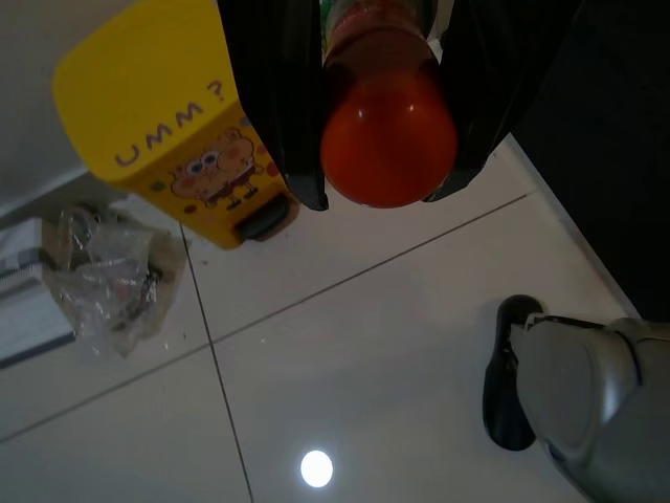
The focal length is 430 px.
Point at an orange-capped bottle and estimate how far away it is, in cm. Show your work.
Position in the image: (389, 141)
Endpoints: (328, 103), (445, 103)
Size in pixels = 445 - 328 = 117 px
Real size ≈ 2.0 cm
Distance = focal length * real size / size in pixels = 430 * 2.0 / 117 = 7.4 cm
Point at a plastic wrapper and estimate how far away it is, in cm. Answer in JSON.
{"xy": [119, 264], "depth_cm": 54.6}
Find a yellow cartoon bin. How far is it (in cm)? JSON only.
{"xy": [157, 125], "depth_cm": 36.3}
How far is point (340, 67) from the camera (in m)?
0.077
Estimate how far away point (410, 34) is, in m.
0.084
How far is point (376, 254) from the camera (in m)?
0.602
